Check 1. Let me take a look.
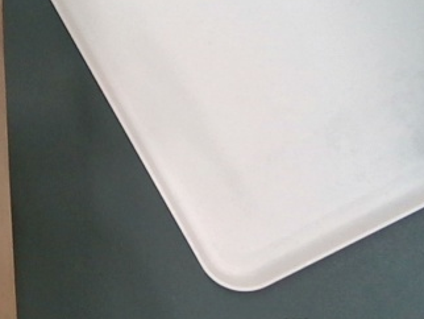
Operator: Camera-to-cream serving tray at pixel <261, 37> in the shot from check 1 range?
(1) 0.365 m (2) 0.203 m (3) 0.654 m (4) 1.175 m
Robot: 1
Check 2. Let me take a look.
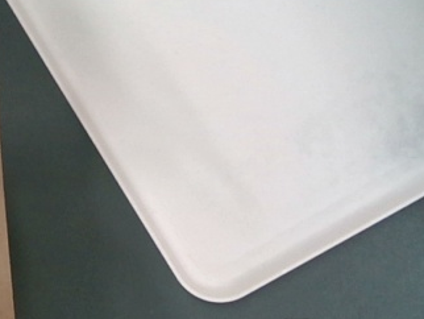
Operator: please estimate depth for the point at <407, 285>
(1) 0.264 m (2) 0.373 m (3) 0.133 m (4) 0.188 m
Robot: 2
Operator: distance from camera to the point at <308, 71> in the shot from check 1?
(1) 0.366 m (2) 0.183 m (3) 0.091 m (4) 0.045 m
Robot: 1
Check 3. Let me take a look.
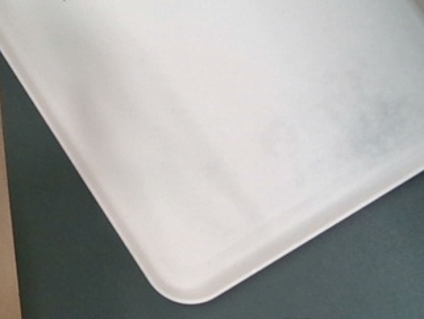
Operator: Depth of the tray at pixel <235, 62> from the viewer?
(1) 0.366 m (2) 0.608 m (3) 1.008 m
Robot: 1
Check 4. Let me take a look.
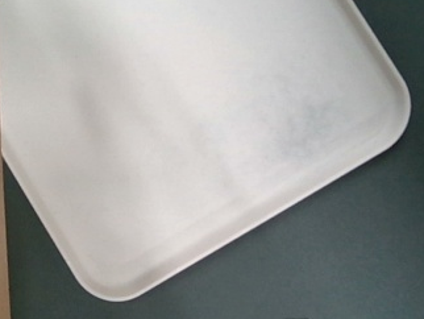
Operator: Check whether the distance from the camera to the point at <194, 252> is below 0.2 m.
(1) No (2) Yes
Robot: 1
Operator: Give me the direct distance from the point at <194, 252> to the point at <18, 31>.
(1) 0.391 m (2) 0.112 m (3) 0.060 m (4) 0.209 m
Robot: 4
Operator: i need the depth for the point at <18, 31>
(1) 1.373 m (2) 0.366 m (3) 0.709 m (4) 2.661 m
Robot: 2
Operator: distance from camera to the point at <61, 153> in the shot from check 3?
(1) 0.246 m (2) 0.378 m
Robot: 2
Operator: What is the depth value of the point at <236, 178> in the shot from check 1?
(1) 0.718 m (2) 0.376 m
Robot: 2
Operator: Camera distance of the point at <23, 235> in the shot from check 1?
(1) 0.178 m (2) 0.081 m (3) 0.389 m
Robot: 3
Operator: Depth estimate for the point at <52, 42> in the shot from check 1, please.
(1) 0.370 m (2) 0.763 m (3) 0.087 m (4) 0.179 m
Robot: 1
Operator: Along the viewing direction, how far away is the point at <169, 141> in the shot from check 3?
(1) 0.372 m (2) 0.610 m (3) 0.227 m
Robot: 1
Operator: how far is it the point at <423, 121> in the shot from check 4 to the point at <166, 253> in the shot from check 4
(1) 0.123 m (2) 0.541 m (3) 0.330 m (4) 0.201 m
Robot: 4
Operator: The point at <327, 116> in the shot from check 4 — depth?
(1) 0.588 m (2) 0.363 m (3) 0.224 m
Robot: 2
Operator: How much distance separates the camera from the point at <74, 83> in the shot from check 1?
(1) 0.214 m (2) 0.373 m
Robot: 2
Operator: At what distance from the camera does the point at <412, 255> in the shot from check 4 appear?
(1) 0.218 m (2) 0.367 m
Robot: 2
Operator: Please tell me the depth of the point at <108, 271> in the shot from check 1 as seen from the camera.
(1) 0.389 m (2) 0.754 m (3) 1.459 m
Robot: 1
